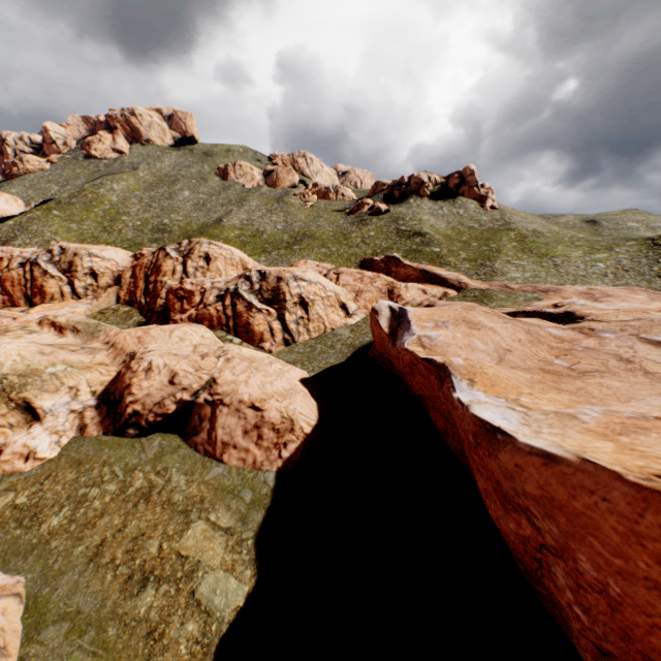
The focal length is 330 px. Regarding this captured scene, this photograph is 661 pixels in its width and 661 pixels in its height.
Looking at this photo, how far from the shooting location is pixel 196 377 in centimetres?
2131

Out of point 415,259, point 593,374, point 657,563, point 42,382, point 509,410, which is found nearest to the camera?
point 657,563

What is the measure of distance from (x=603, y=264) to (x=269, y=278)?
41340 millimetres

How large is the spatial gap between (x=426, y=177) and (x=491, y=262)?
128 ft

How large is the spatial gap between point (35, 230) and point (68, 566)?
68.5 m

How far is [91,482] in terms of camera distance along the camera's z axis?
58.7 ft

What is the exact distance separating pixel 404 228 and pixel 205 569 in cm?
5870

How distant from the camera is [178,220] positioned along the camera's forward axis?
71625 millimetres

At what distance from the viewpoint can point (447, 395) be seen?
524 inches

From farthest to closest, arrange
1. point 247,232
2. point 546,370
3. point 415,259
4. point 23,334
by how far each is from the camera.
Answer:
1. point 247,232
2. point 415,259
3. point 23,334
4. point 546,370

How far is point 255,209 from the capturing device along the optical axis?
77.8 m

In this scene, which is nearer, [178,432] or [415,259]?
[178,432]

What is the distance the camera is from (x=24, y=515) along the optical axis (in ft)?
53.8

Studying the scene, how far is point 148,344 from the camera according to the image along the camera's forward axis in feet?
88.8

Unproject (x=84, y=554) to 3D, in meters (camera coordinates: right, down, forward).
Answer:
(-10.92, 9.91, 14.65)

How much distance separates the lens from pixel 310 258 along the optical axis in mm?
52031

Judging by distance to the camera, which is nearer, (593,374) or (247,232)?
(593,374)

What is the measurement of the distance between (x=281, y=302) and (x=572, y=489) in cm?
2649

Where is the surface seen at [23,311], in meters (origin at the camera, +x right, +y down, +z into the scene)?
(-37.16, -2.31, 39.97)

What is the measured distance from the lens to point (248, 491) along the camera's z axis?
17.0 metres

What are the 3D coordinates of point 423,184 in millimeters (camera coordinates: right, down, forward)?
(20327, -31782, 71875)

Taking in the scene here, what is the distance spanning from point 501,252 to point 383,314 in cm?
3430

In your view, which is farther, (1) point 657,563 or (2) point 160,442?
(2) point 160,442
